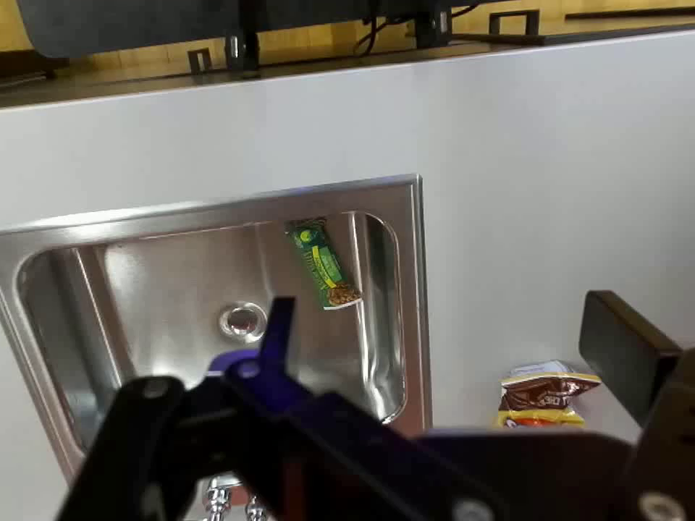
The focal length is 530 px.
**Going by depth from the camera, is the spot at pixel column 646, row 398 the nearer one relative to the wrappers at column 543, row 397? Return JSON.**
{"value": true}

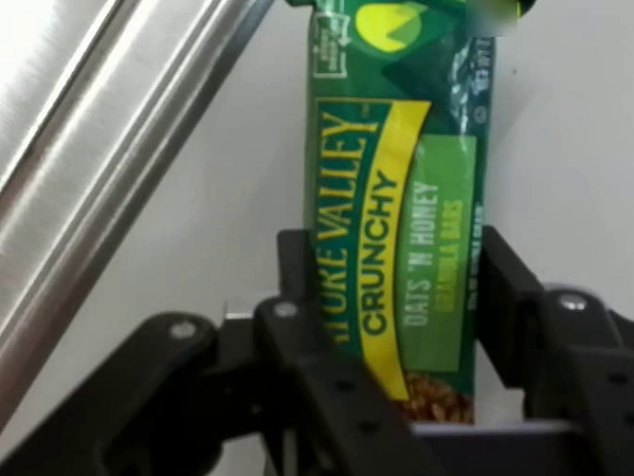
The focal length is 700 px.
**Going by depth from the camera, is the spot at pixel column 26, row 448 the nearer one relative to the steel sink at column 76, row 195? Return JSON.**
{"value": true}

